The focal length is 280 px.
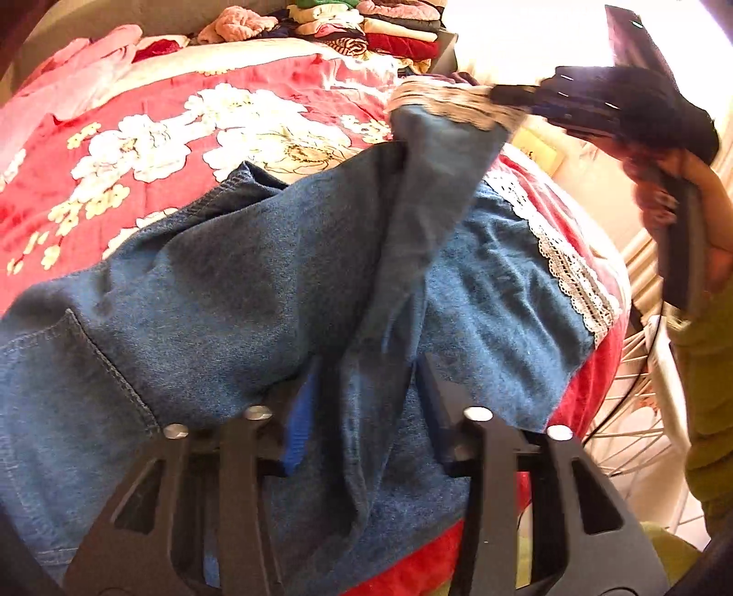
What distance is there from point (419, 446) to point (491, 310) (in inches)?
3.99

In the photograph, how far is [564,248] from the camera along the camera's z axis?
0.214m

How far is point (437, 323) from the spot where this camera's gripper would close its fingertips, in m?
0.046

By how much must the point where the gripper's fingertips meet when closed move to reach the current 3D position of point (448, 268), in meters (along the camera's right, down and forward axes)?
(0.054, -0.050, 0.049)

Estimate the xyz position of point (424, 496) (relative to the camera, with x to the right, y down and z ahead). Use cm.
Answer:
(2.6, 9.0, 9.9)

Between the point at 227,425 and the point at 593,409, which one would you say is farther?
the point at 593,409

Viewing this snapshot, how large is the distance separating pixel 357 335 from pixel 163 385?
7.7cm

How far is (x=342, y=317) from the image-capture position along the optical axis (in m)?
0.113

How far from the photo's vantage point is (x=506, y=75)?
1.148 metres

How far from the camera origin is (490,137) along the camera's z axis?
0.154 metres

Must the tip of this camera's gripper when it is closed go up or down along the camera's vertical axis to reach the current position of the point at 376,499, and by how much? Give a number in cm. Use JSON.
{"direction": "down", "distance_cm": 5.1}

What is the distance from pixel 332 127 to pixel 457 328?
258 millimetres

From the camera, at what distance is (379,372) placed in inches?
4.43

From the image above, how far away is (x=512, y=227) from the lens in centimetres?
21.0

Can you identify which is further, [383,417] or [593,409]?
[593,409]

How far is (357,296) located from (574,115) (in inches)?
8.84

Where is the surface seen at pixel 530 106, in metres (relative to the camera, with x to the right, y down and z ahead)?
(0.124, -0.140, 0.151)

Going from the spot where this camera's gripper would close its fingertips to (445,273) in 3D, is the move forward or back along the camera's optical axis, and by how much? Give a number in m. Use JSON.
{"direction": "forward", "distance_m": 0.045}

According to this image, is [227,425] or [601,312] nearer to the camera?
[227,425]

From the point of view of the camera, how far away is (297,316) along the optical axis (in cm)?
10.1

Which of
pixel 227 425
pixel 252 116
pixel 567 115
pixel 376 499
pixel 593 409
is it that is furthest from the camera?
pixel 252 116

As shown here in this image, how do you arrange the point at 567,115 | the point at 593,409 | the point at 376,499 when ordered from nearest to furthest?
the point at 376,499 → the point at 567,115 → the point at 593,409

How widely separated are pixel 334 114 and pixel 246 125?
0.433ft

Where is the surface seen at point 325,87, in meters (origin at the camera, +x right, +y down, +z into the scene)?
(-0.068, -0.340, 0.377)

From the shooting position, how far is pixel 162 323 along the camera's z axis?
0.084 meters

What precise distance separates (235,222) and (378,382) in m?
0.087

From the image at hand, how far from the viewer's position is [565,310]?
18.4 cm
